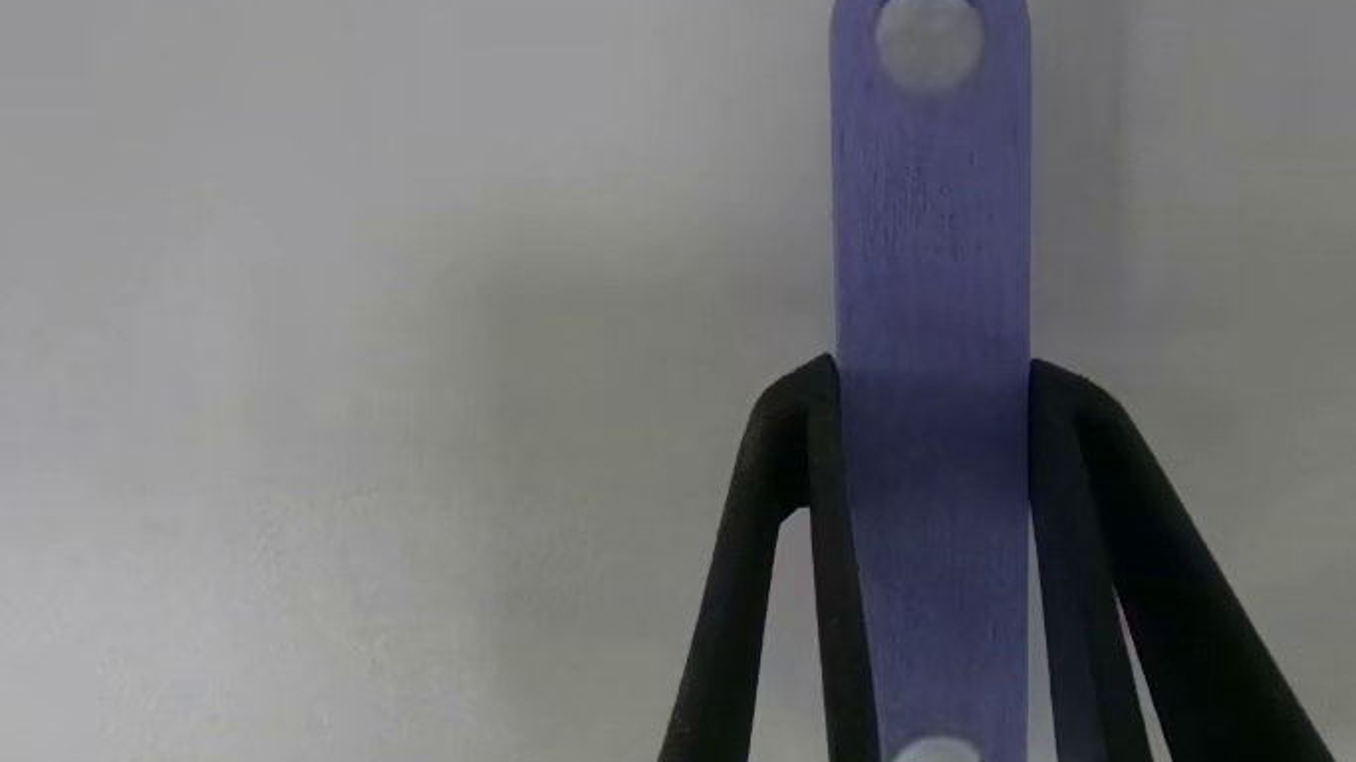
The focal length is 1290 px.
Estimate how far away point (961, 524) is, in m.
0.121
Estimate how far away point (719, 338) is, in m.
0.136
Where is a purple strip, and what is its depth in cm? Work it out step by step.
Pixel: (930, 213)
Endpoints: (842, 396), (1027, 396)
Apparent size = 1027 - 842 = 185 px
Physical size ≈ 1.7 cm
Depth = focal length × physical size / apparent size = 1290 × 1.7 / 185 = 11.9 cm
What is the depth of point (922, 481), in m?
0.120
